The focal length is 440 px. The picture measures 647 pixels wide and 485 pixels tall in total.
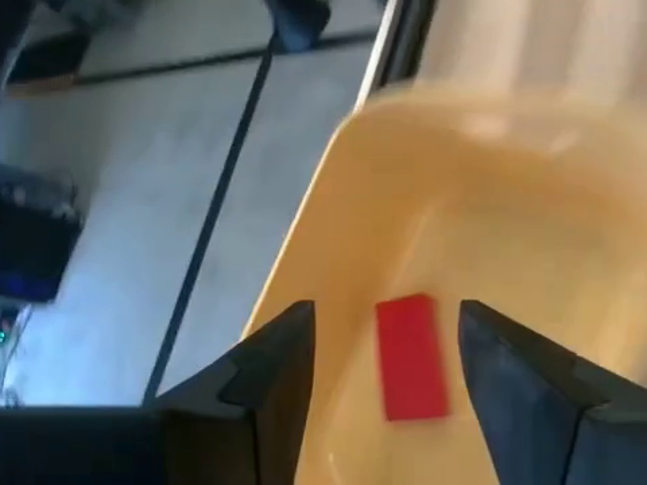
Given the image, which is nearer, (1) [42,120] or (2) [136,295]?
(2) [136,295]

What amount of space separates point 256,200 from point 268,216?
0.110 m

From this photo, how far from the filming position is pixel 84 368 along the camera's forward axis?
2.074 m

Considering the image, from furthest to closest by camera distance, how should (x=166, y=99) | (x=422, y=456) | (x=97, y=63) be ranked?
(x=97, y=63)
(x=166, y=99)
(x=422, y=456)

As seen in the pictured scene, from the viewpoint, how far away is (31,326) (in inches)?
98.09

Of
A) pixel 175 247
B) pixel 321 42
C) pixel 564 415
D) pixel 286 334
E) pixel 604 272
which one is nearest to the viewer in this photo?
pixel 564 415

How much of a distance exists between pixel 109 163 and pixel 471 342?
276.3cm

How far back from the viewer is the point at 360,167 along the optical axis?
209 mm

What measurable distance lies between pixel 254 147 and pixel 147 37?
4.814 feet

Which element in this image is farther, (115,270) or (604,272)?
(115,270)

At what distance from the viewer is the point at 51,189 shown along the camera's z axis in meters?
2.595

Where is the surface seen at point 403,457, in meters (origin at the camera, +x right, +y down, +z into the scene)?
(0.040, 0.107, 0.213)

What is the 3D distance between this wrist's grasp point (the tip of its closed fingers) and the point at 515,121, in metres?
0.111

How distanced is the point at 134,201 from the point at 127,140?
448 millimetres

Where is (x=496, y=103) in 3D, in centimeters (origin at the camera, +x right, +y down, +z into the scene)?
(6.8, -5.5, 16.7)

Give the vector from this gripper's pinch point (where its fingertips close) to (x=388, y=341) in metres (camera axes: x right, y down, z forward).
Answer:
(0.017, 0.031, 0.114)

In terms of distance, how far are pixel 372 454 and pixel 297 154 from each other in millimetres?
1497

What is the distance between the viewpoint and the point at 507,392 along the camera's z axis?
0.258ft

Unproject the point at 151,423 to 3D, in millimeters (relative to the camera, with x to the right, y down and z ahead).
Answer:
(-14, 15, 36)

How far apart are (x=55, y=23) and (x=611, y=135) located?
15.001 ft

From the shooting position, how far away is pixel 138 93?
8.453 feet

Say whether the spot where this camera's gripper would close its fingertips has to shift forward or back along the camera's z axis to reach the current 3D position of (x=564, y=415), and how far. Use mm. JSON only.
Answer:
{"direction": "back", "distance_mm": 47}

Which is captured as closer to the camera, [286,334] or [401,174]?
[286,334]

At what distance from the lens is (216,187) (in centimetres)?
188.2

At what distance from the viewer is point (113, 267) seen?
217.9cm

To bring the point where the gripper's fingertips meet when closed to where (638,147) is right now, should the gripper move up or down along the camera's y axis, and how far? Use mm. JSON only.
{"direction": "up", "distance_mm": 51}

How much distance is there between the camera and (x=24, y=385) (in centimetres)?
233.4
